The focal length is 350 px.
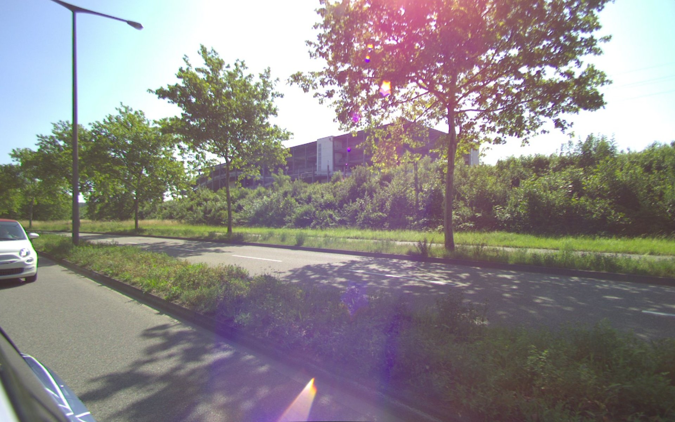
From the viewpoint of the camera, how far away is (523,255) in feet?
34.5

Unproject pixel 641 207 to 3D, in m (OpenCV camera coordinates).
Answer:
(15.22, -0.12, 17.30)

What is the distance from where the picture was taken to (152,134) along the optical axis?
3222cm

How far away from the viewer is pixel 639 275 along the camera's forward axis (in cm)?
773

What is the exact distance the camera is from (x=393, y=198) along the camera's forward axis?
94.3 ft

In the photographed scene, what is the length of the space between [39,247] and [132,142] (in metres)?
22.3

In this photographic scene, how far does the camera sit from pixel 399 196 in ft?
94.2

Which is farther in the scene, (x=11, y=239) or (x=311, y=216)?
(x=311, y=216)

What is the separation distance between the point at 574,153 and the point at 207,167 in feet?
85.1

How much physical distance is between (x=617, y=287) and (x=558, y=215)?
1399 centimetres

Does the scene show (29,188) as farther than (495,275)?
Yes

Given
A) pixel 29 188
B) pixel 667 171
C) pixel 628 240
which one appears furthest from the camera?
pixel 29 188

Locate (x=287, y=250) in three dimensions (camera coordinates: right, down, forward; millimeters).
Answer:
(-2014, 1766, 15829)

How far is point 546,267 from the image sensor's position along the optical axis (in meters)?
9.00

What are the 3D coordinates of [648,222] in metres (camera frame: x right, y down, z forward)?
(15.30, 0.59, 16.95)

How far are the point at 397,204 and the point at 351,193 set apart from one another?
7.86 meters

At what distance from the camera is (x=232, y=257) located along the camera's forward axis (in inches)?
520

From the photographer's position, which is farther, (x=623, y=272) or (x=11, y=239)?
(x=11, y=239)

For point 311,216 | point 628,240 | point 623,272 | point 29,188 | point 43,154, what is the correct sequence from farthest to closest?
point 29,188 → point 43,154 → point 311,216 → point 628,240 → point 623,272

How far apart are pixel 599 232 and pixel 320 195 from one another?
956 inches

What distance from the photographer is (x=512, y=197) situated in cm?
2277

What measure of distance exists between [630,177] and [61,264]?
25617 millimetres

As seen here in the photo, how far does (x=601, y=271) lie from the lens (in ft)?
26.7
